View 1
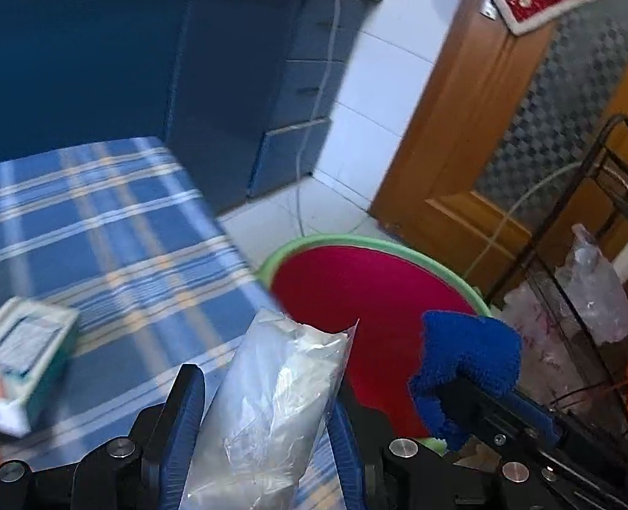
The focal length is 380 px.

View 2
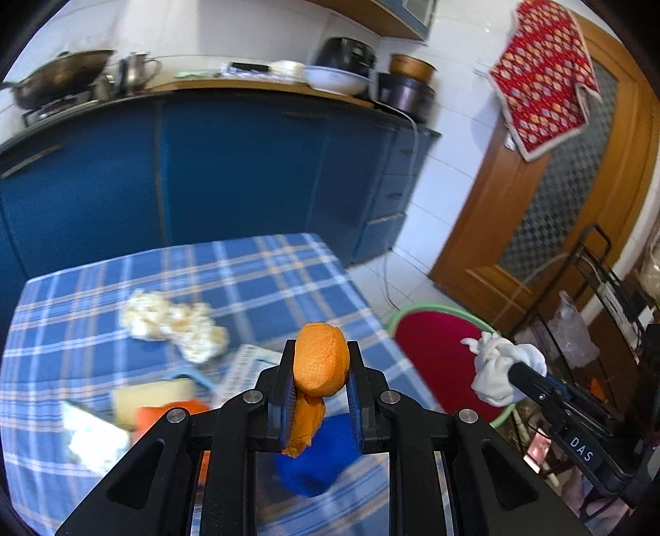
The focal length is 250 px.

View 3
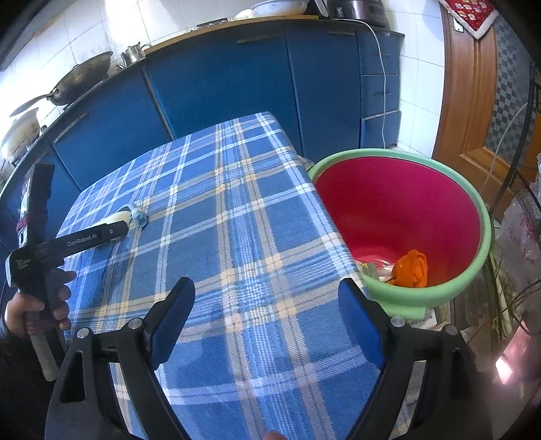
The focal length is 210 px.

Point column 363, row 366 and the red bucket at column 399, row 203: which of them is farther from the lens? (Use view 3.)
The red bucket at column 399, row 203

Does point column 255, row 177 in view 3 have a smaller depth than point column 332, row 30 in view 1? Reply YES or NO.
YES

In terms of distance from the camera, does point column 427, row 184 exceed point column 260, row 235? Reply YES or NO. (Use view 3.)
YES

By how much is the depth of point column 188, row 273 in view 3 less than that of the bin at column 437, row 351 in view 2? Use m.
0.29 m

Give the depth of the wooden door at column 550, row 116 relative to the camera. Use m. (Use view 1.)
Roughly 0.96 m

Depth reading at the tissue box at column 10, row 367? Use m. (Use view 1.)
Roughly 0.13 m

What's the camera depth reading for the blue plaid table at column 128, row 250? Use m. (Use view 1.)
Roughly 0.26 m

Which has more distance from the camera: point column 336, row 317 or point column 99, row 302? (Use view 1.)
Point column 336, row 317

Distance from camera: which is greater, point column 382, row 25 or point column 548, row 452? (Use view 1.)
Point column 382, row 25

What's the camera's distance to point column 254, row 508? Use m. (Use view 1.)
Roughly 0.09 m

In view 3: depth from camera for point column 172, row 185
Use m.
Roughly 0.27 m

